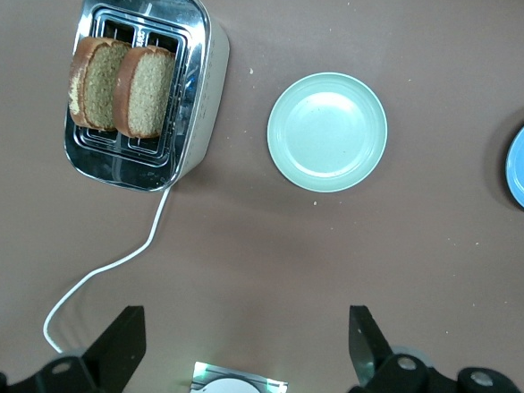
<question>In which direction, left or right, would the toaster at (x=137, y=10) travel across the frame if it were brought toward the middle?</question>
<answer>Right</answer>
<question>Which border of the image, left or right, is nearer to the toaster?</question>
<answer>Left</answer>
